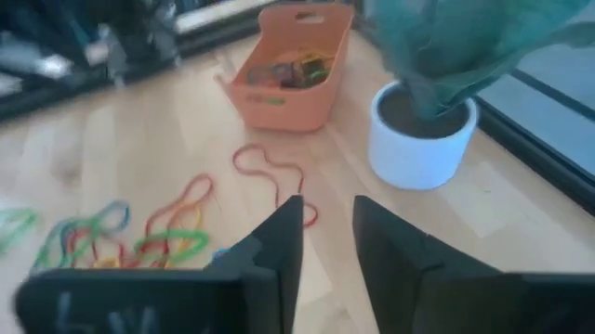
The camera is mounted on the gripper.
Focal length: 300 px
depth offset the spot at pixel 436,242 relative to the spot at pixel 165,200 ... -11 inches
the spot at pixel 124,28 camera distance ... 19 inches
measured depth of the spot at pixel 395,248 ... 3 inches
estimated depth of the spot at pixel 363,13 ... 23 inches
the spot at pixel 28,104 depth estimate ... 20 inches
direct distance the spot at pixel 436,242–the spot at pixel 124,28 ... 22 inches
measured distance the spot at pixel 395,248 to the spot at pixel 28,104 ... 26 inches
